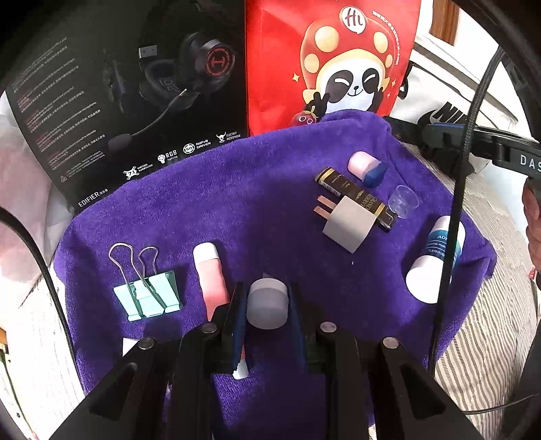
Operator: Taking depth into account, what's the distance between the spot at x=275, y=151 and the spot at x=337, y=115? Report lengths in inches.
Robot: 3.5 inches.
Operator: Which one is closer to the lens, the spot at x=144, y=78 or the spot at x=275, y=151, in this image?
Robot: The spot at x=144, y=78.
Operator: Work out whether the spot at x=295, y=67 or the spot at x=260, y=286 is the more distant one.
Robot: The spot at x=295, y=67.
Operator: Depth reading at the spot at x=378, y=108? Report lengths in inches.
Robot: 8.7 inches.
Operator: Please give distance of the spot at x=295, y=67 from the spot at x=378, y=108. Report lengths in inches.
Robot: 6.3 inches.
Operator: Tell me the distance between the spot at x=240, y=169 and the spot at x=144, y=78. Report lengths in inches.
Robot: 4.5 inches.
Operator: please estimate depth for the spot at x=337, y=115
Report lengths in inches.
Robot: 7.4 inches.
